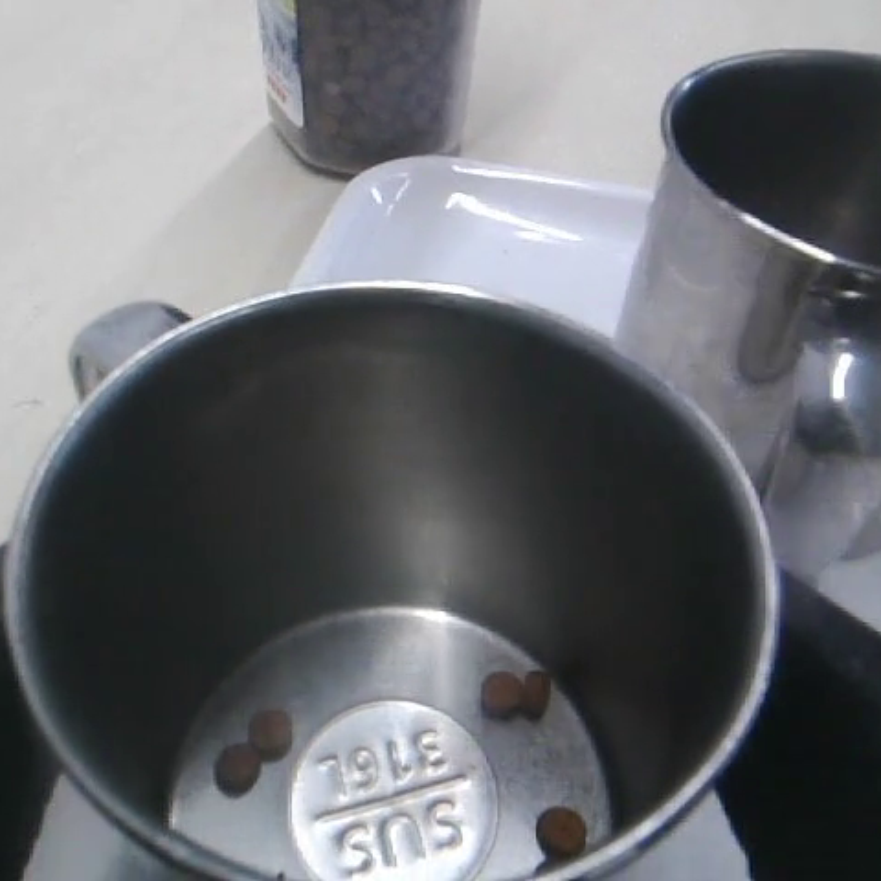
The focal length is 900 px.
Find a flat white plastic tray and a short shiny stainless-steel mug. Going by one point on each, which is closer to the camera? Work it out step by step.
Flat white plastic tray: at (500, 210), depth ≈ 28.3 cm
Short shiny stainless-steel mug: at (391, 553), depth ≈ 10.7 cm
Compare the depths: 10.7 < 28.3
Closer: short shiny stainless-steel mug
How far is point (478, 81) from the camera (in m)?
0.35
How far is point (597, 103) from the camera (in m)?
0.34
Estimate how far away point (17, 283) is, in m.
0.24
